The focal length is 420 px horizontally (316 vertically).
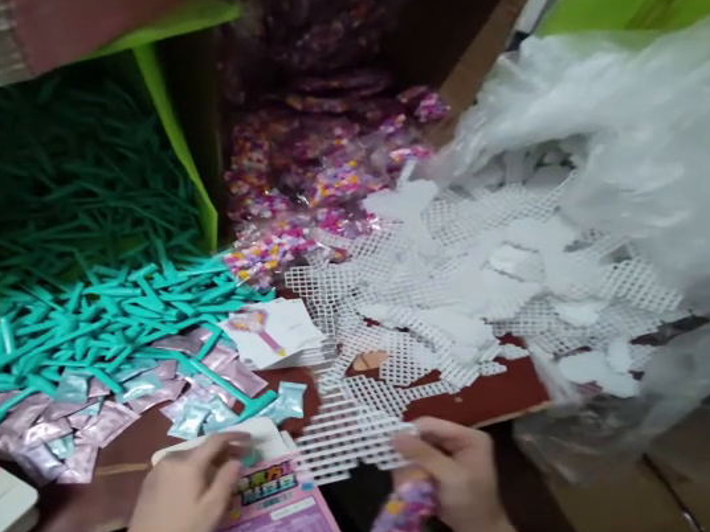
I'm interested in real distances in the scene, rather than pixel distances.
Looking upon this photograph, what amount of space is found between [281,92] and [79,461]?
2.448ft

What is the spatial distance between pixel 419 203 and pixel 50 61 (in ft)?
1.35

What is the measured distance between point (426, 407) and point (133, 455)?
1.077 feet

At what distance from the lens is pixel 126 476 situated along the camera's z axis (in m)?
0.35

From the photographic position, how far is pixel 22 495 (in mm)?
284

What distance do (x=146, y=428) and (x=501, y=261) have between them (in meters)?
0.49

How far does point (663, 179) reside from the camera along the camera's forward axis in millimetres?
465

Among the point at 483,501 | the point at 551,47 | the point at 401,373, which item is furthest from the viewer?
the point at 551,47

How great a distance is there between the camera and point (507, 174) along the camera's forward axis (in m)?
0.68

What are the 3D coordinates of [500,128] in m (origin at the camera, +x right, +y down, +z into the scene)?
(0.151, -0.190, 0.535)

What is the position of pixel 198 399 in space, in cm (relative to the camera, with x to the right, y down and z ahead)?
(-17.5, 19.6, 42.4)

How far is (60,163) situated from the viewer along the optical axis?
1.899 ft

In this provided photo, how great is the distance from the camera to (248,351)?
1.408ft

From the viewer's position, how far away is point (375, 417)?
0.29 metres

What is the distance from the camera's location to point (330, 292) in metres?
0.55

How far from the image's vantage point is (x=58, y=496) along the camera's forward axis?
0.32 meters

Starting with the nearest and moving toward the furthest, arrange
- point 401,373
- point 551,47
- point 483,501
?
point 483,501 < point 401,373 < point 551,47

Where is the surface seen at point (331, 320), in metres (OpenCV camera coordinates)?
(-0.032, 0.094, 0.535)

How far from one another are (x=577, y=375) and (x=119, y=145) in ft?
2.46

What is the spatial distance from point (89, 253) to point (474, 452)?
557 millimetres

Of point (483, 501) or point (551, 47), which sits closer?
point (483, 501)

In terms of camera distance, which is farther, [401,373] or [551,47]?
[551,47]
